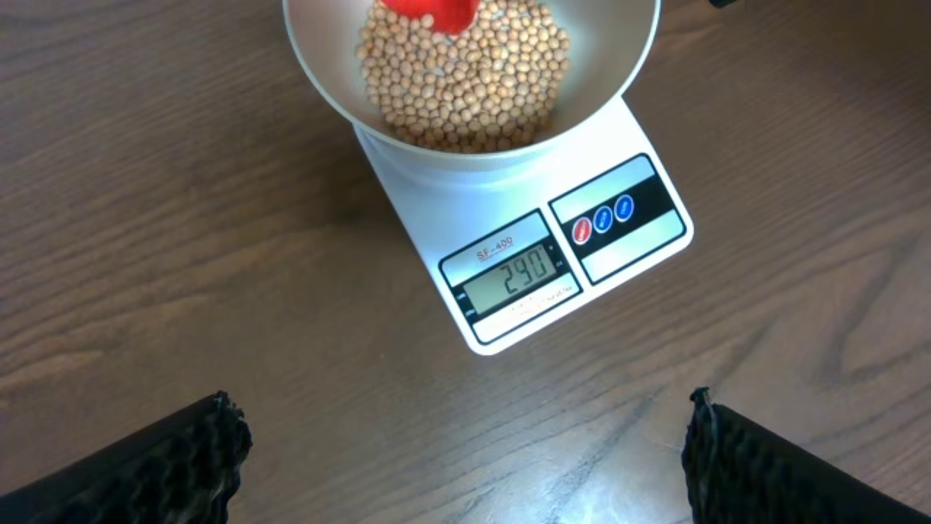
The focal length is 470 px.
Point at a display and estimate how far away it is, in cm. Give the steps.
Position in the image: (528, 270)
Opposite edges: (470, 299), (548, 259)
Size in the image = sqrt((548 - 470)**2 + (299 - 259)**2) = 88 px
Real size ~ 5.0 cm
Distance = focal length * real size / size in the image = 470 * 5.0 / 88 = 26.7 cm
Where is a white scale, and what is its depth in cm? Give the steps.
Position in the image: (534, 235)
Opposite edges: (416, 246), (638, 128)
Size in the image = sqrt((638 - 416)**2 + (246 - 128)**2) = 251 px
Real size ~ 14.9 cm
Distance = focal length * real size / size in the image = 470 * 14.9 / 251 = 27.9 cm
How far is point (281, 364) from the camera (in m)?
0.281
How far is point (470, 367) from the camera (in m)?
0.280
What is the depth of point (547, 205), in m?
0.275
